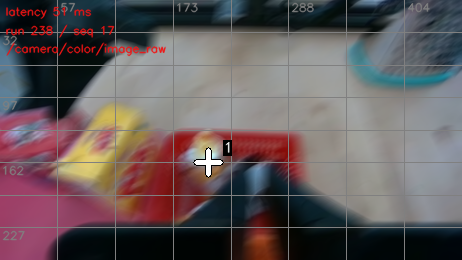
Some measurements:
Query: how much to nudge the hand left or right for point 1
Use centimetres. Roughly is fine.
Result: 3 left
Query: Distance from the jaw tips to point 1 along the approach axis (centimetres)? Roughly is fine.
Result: 10
